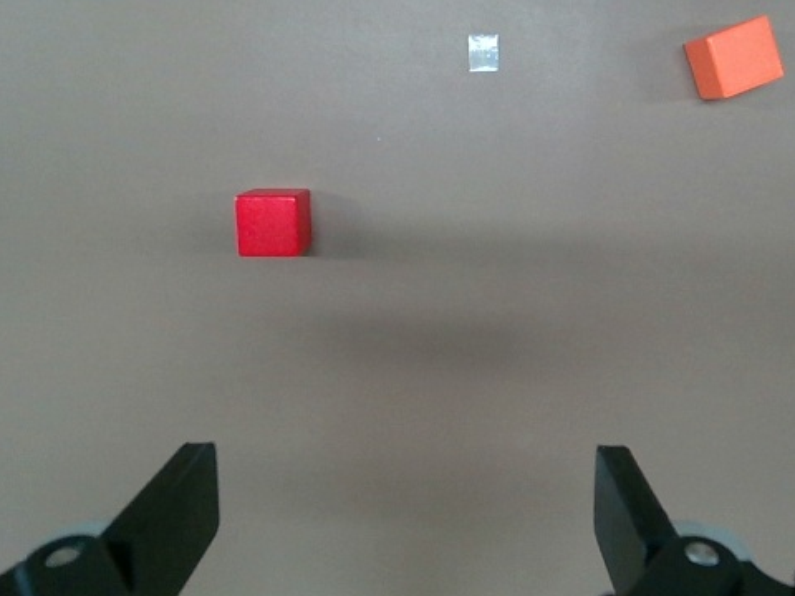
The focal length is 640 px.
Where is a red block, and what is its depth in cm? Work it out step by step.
Position in the image: (272, 217)
Edge pixels: (237, 222), (310, 222)
Size in pixels = 310 - 237 = 73 px
True size ~ 5.7 cm
Depth = focal length * true size / size in pixels = 640 * 5.7 / 73 = 50.0 cm
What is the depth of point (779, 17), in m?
0.54
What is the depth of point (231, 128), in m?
0.55
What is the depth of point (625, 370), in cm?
58.2
